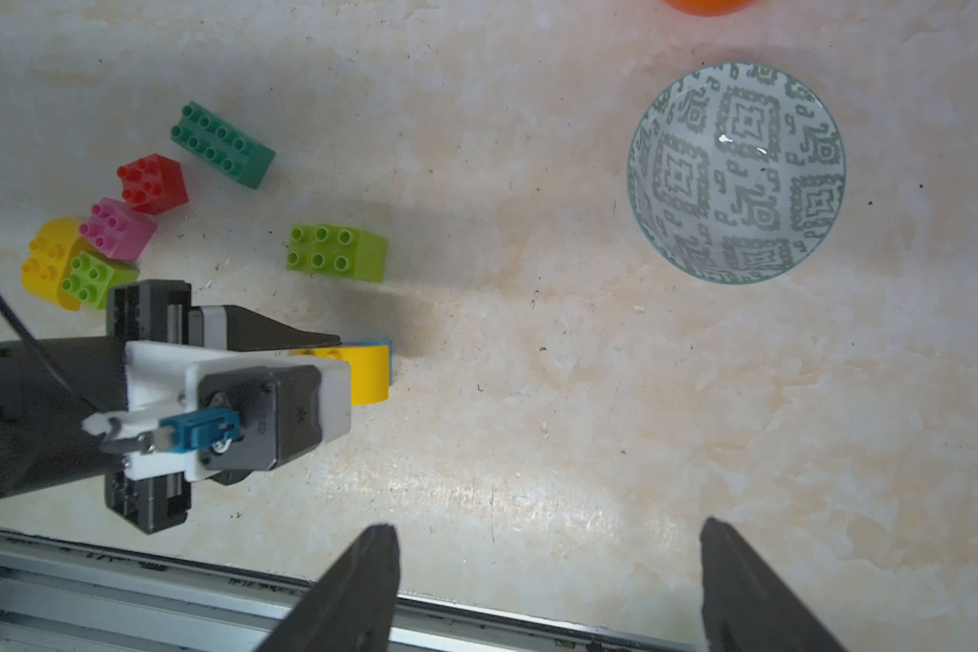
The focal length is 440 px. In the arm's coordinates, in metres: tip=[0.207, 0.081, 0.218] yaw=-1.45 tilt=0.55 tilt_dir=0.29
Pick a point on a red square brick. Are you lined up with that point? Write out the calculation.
Red square brick: pixel (153, 183)
Going straight down, the gripper lands at: (585, 388)
Offset right in the picture ~ -0.308 m
Offset up in the picture ~ 0.132 m
Picture right, in the arm's axes = (cos(yaw), sin(yaw)) = (cos(-1.45), sin(-1.45)) = (0.121, -0.993)
Picture up, in the arm's axes = (-sin(yaw), cos(yaw)) = (0.993, 0.121)
Move = offset right * picture right + offset up * picture up = -0.308 * (0.121, -0.993) + 0.132 * (0.993, 0.121) = (0.094, 0.322) m
New position = tip + move = (0.207, 0.081) + (0.094, 0.322) = (0.301, 0.403) m
Distance to move = sqrt(0.094**2 + 0.322**2) = 0.335 m
Lined up (within 0.02 m)? 0.335 >= 0.02, so no
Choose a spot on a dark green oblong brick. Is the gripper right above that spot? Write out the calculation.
Dark green oblong brick: pixel (222, 144)
Going straight down, the gripper lands at: (585, 388)
Offset right in the picture ~ -0.258 m
Offset up in the picture ~ 0.158 m
Picture right, in the arm's axes = (cos(yaw), sin(yaw)) = (cos(-1.45), sin(-1.45)) = (0.121, -0.993)
Picture up, in the arm's axes = (-sin(yaw), cos(yaw)) = (0.993, 0.121)
Move = offset right * picture right + offset up * picture up = -0.258 * (0.121, -0.993) + 0.158 * (0.993, 0.121) = (0.126, 0.275) m
New position = tip + move = (0.207, 0.081) + (0.126, 0.275) = (0.333, 0.356) m
Distance to move = sqrt(0.126**2 + 0.275**2) = 0.302 m
Lined up (within 0.02 m)? 0.302 >= 0.02, so no
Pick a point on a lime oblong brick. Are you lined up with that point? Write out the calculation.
Lime oblong brick: pixel (337, 252)
Going straight down, the gripper lands at: (585, 388)
Offset right in the picture ~ -0.162 m
Offset up in the picture ~ 0.083 m
Picture right, in the arm's axes = (cos(yaw), sin(yaw)) = (cos(-1.45), sin(-1.45)) = (0.121, -0.993)
Picture up, in the arm's axes = (-sin(yaw), cos(yaw)) = (0.993, 0.121)
Move = offset right * picture right + offset up * picture up = -0.162 * (0.121, -0.993) + 0.083 * (0.993, 0.121) = (0.063, 0.171) m
New position = tip + move = (0.207, 0.081) + (0.063, 0.171) = (0.270, 0.252) m
Distance to move = sqrt(0.063**2 + 0.171**2) = 0.182 m
Lined up (within 0.02 m)? 0.182 >= 0.02, so no
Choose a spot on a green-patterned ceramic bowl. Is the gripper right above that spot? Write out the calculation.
Green-patterned ceramic bowl: pixel (733, 170)
Going straight down, the gripper lands at: (585, 388)
Offset right in the picture ~ 0.093 m
Offset up in the picture ~ 0.130 m
Picture right, in the arm's axes = (cos(yaw), sin(yaw)) = (cos(-1.45), sin(-1.45)) = (0.121, -0.993)
Picture up, in the arm's axes = (-sin(yaw), cos(yaw)) = (0.993, 0.121)
Move = offset right * picture right + offset up * picture up = 0.093 * (0.121, -0.993) + 0.130 * (0.993, 0.121) = (0.140, -0.077) m
New position = tip + move = (0.207, 0.081) + (0.140, -0.077) = (0.347, 0.004) m
Distance to move = sqrt(0.140**2 + (-0.077)**2) = 0.160 m
Lined up (within 0.02 m)? 0.160 >= 0.02, so no
